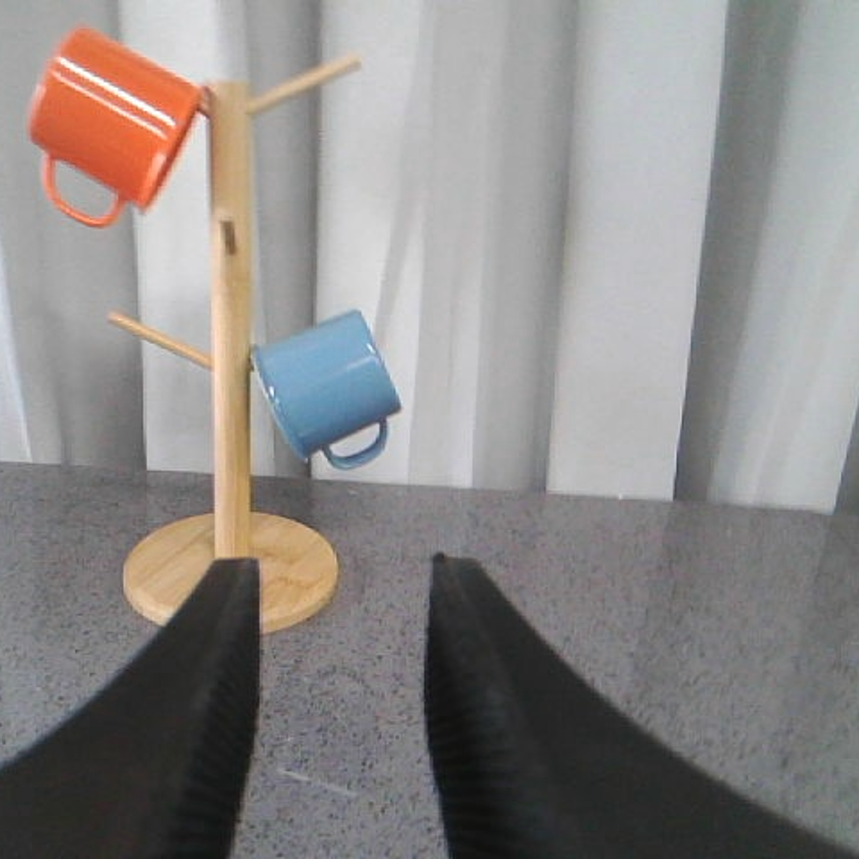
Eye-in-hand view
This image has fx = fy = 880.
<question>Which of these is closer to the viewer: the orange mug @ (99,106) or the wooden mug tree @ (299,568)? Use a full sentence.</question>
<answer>Between the orange mug @ (99,106) and the wooden mug tree @ (299,568), the one more in the foreground is the orange mug.</answer>
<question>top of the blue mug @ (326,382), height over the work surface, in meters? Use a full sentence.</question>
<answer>Measured up from the work surface, the highest point of the blue mug @ (326,382) is at 0.164 m.</answer>
